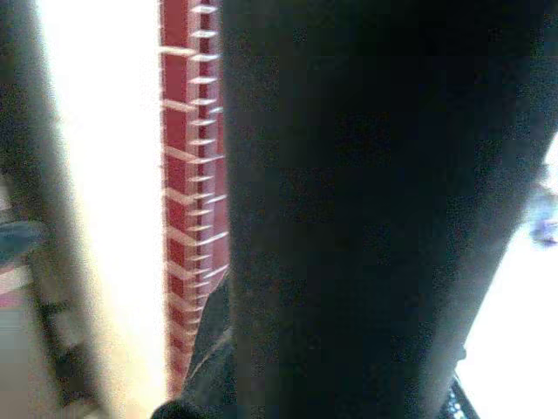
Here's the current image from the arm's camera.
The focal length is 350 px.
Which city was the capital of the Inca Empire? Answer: Cusco was the capital of the Inca Empire.
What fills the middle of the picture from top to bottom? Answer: It is a large, dark, out-of-focus object that is too close to make out clearly.
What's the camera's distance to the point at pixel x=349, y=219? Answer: Approx. 6.3cm
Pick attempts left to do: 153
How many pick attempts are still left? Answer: There are 153 pick attempts left.
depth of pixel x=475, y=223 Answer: Approx. 6.4cm
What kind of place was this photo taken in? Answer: Too blurry to tell
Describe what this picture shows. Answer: A blurry close-up in which a big dark shape blocks much of the view, with a red strip with pale lines and a bright white band to its left.
